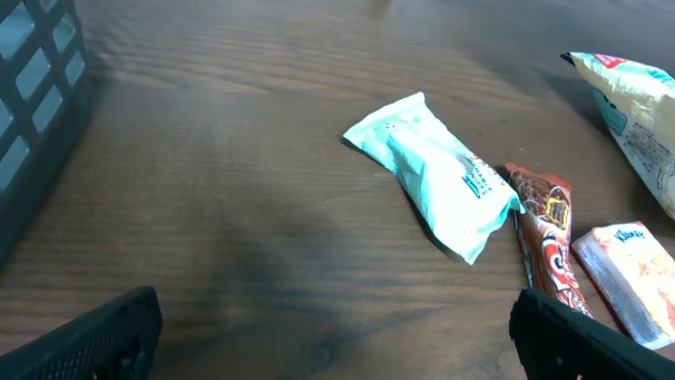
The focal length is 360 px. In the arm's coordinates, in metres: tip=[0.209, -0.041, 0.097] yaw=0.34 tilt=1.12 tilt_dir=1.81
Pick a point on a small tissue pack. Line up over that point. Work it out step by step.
Small tissue pack: pixel (632, 274)
Where the gripper would land: (287, 376)
Gap right in the picture ≈ 0.209 m
Gap up in the picture ≈ 0.059 m
Picture right, in the arm's axes = (cos(yaw), sin(yaw)) = (cos(0.34), sin(0.34)) = (0.943, 0.333)
Picture up, in the arm's axes = (-sin(yaw), cos(yaw)) = (-0.333, 0.943)
Move = gap right × picture right + gap up × picture up = 0.209 × (0.943, 0.333) + 0.059 × (-0.333, 0.943) = (0.177, 0.125) m
Goal = tip + move = (0.209, -0.041) + (0.177, 0.125) = (0.386, 0.084) m
Length of the move = √(0.177² + 0.125²) = 0.217 m
Lined up before the move (within 0.02 m)? 0.217 ≥ 0.02, so no
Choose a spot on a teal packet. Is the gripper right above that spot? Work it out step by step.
Teal packet: pixel (437, 174)
Where the gripper would land: (287, 376)
Gap right in the picture ≈ 0.084 m
Gap up in the picture ≈ 0.114 m
Picture right, in the arm's axes = (cos(yaw), sin(yaw)) = (cos(0.34), sin(0.34)) = (0.943, 0.333)
Picture up, in the arm's axes = (-sin(yaw), cos(yaw)) = (-0.333, 0.943)
Move = gap right × picture right + gap up × picture up = 0.084 × (0.943, 0.333) + 0.114 × (-0.333, 0.943) = (0.041, 0.135) m
Goal = tip + move = (0.209, -0.041) + (0.041, 0.135) = (0.250, 0.094) m
Length of the move = √(0.041² + 0.135²) = 0.141 m
Lined up (within 0.02 m)? 0.141 ≥ 0.02, so no
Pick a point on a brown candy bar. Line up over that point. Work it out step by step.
Brown candy bar: pixel (548, 235)
Where the gripper would land: (287, 376)
Gap right in the picture ≈ 0.159 m
Gap up in the picture ≈ 0.082 m
Picture right, in the arm's axes = (cos(yaw), sin(yaw)) = (cos(0.34), sin(0.34)) = (0.943, 0.333)
Picture up, in the arm's axes = (-sin(yaw), cos(yaw)) = (-0.333, 0.943)
Move = gap right × picture right + gap up × picture up = 0.159 × (0.943, 0.333) + 0.082 × (-0.333, 0.943) = (0.123, 0.130) m
Goal = tip + move = (0.209, -0.041) + (0.123, 0.130) = (0.332, 0.089) m
Length of the move = √(0.123² + 0.130²) = 0.179 m
Lined up before the move (within 0.02 m)? 0.179 ≥ 0.02, so no
